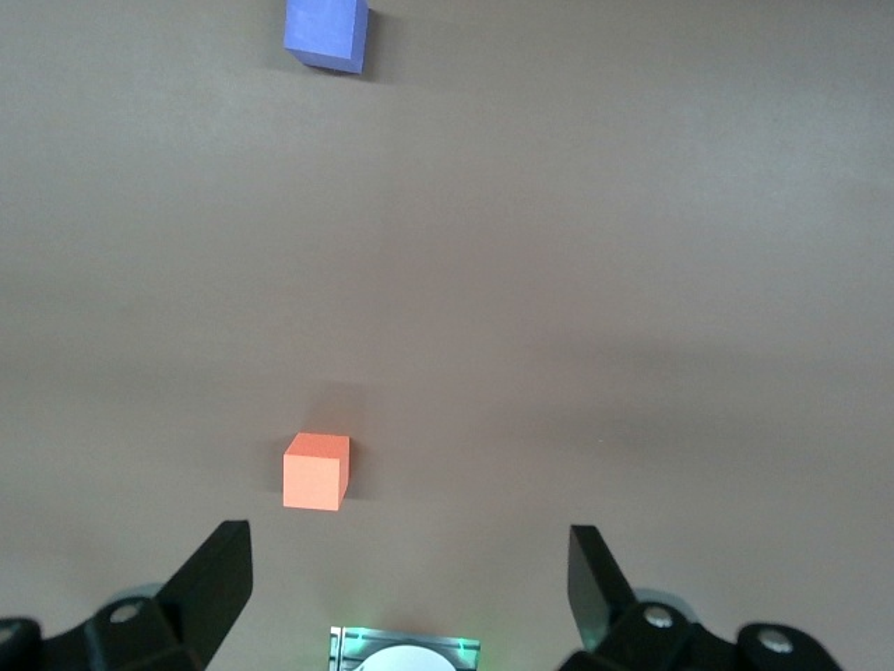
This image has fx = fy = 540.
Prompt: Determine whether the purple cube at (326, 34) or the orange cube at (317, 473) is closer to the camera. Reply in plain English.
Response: The purple cube is the nearer one.

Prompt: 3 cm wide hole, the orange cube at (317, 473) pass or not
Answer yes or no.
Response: No.

